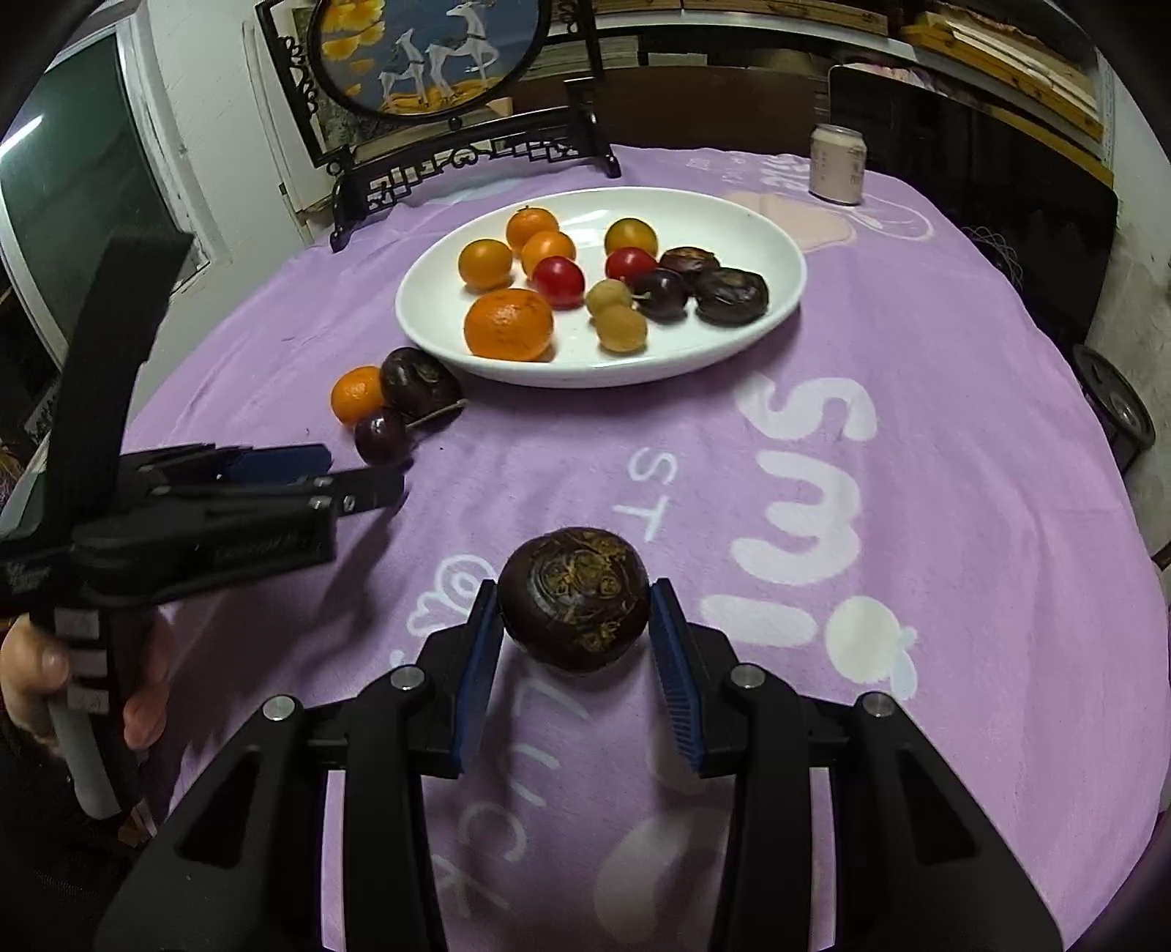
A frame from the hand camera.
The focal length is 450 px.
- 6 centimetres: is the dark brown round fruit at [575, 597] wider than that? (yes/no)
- no
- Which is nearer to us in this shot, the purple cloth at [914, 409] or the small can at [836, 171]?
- the purple cloth
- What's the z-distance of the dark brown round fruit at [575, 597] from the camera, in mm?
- 107 millimetres
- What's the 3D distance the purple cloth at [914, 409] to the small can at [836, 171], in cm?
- 35.3 centimetres
